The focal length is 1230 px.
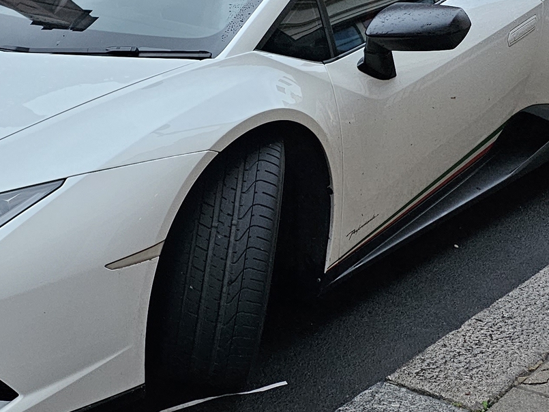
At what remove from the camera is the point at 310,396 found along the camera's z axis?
3202mm

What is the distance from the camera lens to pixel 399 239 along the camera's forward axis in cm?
373

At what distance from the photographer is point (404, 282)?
3.99 meters

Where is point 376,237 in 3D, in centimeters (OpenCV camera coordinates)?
(30, 9, 363)

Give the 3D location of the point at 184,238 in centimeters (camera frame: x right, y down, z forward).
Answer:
(-21, 8, 287)

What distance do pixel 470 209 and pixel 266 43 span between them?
1477 mm

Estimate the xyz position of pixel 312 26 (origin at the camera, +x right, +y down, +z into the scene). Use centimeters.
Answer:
(10, -49, 335)

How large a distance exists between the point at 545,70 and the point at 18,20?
6.67 ft

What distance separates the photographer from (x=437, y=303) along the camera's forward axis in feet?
12.5

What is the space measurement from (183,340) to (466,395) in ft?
2.52

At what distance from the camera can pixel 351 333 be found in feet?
11.8

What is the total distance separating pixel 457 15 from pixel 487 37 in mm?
652

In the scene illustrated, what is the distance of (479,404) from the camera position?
3.09 meters

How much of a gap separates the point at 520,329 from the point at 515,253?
30.3 inches

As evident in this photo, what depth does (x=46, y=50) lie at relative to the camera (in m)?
3.08

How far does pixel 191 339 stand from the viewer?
2.87m

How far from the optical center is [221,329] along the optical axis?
9.49 ft
